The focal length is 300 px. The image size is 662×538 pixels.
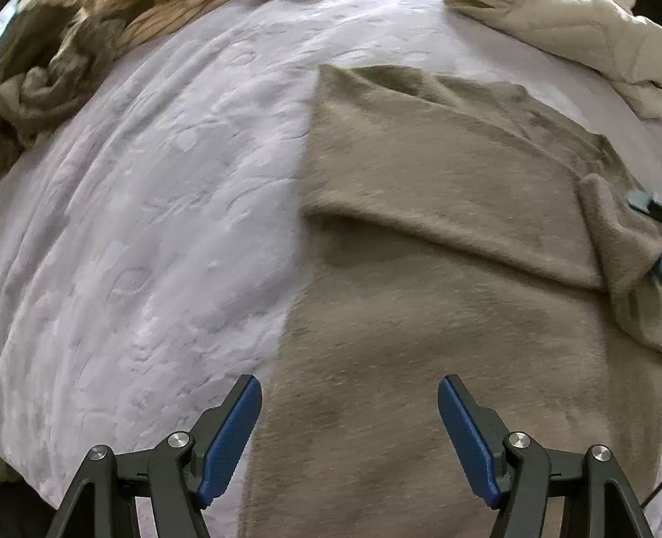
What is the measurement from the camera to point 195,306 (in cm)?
17.2

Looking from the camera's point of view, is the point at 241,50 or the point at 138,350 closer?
the point at 138,350

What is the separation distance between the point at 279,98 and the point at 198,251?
143 mm

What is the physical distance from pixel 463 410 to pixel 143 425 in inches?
7.28

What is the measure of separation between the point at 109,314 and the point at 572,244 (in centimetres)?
34.5

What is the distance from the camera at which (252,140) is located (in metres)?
0.209

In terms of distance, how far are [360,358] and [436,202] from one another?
10.6 cm

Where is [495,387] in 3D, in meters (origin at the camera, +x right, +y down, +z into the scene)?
(0.097, 0.068, 0.149)

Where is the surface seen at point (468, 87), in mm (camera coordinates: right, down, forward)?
(126, -177, 228)

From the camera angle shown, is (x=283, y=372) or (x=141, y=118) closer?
(x=283, y=372)

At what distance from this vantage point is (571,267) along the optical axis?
16.8 centimetres

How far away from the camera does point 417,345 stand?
6.17 inches

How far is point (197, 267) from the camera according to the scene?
180 millimetres

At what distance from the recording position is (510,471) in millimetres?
56

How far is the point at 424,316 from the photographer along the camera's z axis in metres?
0.162

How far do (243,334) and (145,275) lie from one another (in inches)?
3.32

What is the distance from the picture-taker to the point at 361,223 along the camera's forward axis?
181mm

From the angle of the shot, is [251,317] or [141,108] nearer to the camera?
[251,317]

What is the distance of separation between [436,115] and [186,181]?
0.199 meters

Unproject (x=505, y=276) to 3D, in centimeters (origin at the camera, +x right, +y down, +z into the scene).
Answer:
(11.1, 0.3, 17.0)

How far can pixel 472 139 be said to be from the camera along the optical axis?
0.663 feet

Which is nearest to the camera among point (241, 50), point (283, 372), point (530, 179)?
point (283, 372)

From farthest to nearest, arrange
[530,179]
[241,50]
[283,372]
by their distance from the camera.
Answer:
[241,50], [530,179], [283,372]
